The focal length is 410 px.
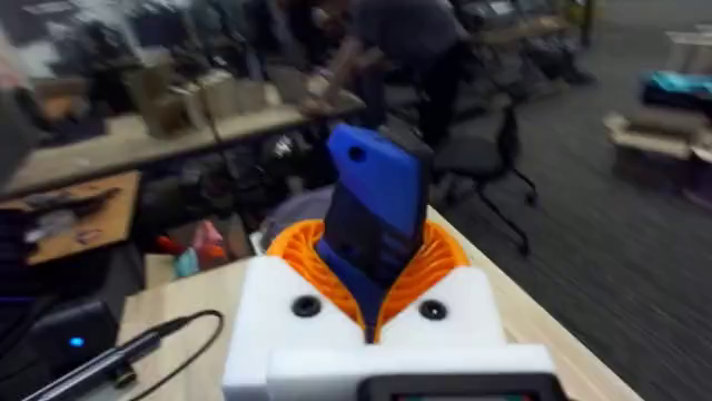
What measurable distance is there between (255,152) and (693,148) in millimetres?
2779

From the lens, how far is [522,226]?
8.149 ft

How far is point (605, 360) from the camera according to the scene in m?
1.650

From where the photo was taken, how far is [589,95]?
14.099 ft

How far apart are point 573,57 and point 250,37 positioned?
3951mm

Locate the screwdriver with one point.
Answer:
(377, 212)

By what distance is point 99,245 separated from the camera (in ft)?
4.018

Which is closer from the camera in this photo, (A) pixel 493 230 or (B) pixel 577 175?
(A) pixel 493 230

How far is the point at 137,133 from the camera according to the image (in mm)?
2210

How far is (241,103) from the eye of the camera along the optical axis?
230.8 cm

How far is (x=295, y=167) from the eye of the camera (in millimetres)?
2577

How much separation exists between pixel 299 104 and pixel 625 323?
76.33 inches

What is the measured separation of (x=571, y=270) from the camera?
211.7 cm

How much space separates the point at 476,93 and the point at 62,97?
3.835 metres

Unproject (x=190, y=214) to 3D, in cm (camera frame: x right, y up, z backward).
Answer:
(-96.8, -11.3, -231.5)

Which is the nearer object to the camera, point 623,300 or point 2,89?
point 623,300

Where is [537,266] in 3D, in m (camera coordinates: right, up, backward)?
(0.939, -0.384, -2.161)

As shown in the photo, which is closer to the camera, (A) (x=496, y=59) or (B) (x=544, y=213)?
(B) (x=544, y=213)
